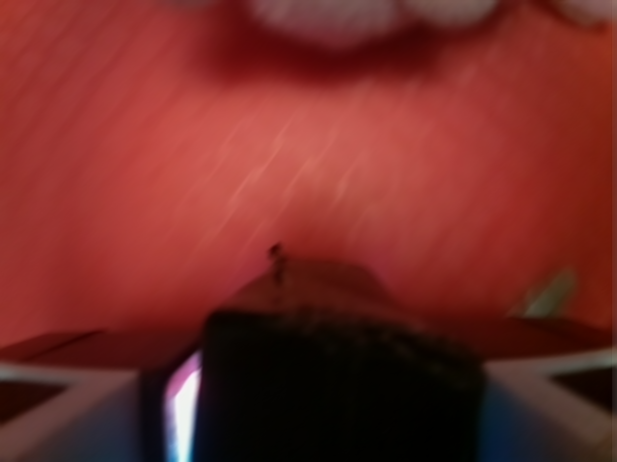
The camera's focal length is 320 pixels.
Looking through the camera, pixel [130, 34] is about six centimetres away.
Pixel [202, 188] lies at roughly seven centimetres from the camera.
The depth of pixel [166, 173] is seven centimetres.
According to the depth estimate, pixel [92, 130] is six centimetres from the camera.
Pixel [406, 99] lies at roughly seven centimetres from the camera.
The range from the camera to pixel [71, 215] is seven centimetres.
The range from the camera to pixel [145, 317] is seven centimetres.
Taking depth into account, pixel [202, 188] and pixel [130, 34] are four centimetres apart.
